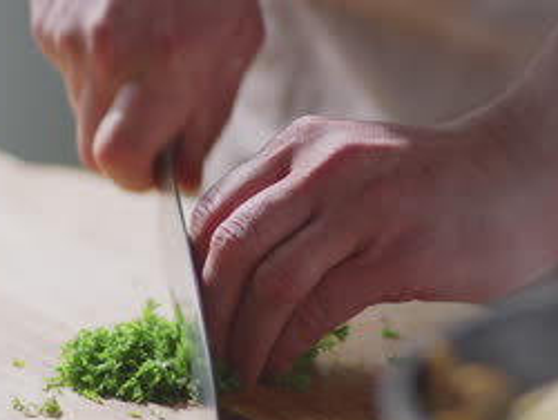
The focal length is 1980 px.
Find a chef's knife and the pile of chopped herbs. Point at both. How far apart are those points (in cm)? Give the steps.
Chef's knife: at (188, 300), depth ≈ 81.5 cm
Pile of chopped herbs: at (155, 363), depth ≈ 82.0 cm
Offset in the image plane ≈ 2.9 cm
Depth offset = 82.0 - 81.5 = 0.5 cm
Distance = √(offset in the image plane² + depth offset²) = √(2.9² + 0.5²) = 2.9 cm
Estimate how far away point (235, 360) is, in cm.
81.5
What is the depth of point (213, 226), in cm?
82.7
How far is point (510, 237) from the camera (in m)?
0.85
